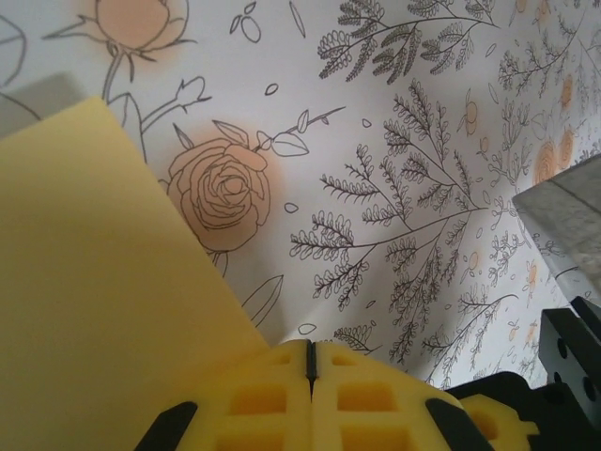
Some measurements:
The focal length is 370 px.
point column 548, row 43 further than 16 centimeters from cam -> yes
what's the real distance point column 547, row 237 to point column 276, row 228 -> 6.2 centimeters
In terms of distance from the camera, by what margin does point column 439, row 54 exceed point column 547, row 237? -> 5.4 centimeters
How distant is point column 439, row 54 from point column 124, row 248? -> 12.5 centimeters
